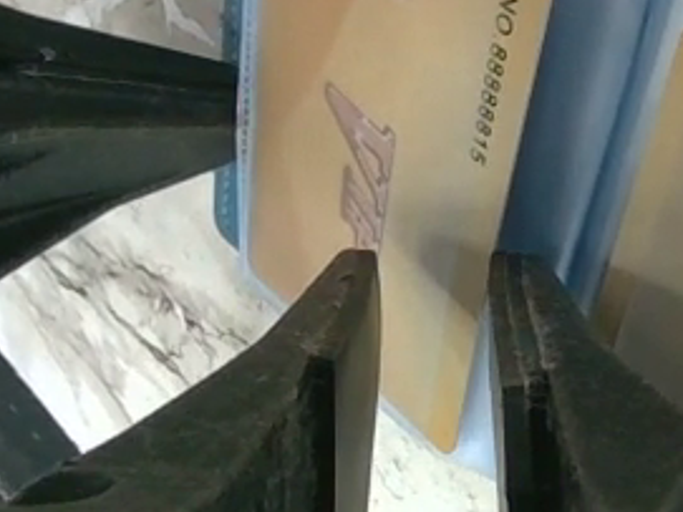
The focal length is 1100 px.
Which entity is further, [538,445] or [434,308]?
[434,308]

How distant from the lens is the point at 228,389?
0.098m

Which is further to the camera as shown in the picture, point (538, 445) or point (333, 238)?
point (333, 238)

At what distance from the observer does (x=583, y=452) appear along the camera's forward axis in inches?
3.13

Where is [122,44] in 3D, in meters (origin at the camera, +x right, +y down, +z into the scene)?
(-0.034, -0.034, 0.175)

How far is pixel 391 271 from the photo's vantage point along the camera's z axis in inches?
6.54

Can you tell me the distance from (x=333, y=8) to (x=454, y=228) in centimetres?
3.6

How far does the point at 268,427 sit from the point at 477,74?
0.065 metres

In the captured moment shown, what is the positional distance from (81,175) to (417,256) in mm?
60

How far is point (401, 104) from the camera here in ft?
0.492

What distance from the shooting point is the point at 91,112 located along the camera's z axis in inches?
6.62

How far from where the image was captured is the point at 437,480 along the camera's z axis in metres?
0.203

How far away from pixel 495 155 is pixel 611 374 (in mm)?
49

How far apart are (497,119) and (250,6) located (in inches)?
2.10

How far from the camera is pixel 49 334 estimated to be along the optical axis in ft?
1.107

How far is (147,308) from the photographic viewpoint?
275 mm

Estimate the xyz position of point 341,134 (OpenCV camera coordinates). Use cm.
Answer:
(0.0, -1.8, 16.3)

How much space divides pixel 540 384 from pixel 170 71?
0.103 meters

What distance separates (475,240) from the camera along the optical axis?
5.88 inches

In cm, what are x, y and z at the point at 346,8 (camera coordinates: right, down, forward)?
(0.1, -3.5, 15.3)
